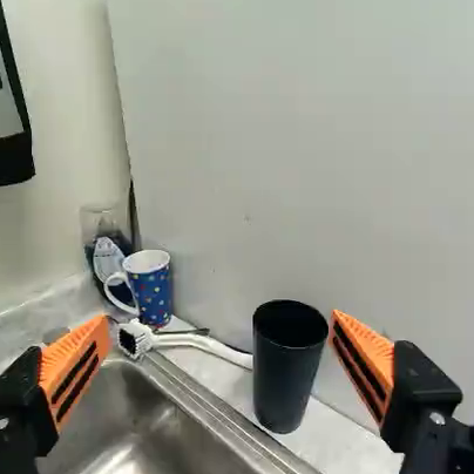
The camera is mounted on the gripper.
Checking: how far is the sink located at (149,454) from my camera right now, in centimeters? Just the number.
52.7
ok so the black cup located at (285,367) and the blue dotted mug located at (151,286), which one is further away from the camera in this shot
blue dotted mug
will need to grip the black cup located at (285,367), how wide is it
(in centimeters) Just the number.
7.9
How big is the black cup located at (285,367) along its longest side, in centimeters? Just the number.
18.2
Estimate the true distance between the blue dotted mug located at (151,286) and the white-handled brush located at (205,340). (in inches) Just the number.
5.5
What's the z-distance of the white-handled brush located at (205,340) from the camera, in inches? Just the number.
20.2
